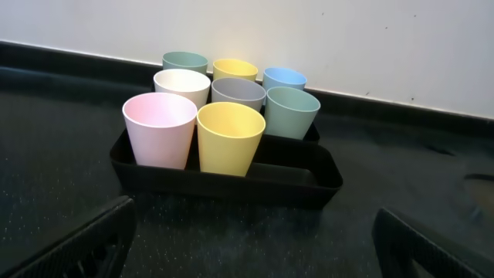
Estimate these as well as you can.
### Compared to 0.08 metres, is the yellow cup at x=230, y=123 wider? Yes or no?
no

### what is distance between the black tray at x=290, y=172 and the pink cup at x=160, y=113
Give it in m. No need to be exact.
0.19

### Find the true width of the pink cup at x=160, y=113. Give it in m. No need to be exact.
0.06

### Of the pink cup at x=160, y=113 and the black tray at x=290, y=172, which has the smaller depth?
pink cup

